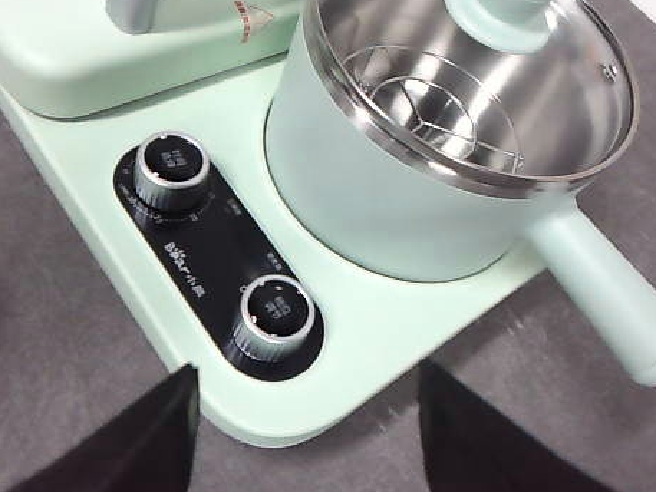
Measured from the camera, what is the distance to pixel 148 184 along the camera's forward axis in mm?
288

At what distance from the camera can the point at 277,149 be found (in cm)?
32.0

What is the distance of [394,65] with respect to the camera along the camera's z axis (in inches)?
14.02

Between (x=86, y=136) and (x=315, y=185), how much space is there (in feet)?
0.370

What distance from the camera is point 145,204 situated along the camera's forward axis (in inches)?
11.69

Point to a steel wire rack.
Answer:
(432,102)

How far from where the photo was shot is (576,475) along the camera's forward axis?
83mm

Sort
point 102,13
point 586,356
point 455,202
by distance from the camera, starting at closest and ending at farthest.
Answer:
point 455,202 → point 102,13 → point 586,356

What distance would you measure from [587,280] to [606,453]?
0.143m

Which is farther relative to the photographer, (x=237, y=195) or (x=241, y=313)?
(x=237, y=195)

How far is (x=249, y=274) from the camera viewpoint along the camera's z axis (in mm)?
297

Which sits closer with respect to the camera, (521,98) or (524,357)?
(521,98)

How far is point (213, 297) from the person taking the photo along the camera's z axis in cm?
28.6

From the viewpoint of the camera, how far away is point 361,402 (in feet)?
0.944

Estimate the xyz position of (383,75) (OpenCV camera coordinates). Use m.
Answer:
(0.031, -0.095, 0.357)

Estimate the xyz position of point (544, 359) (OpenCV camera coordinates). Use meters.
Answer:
(0.129, 0.068, 0.394)

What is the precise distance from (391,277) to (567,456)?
0.485ft

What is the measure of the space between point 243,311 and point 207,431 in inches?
3.13
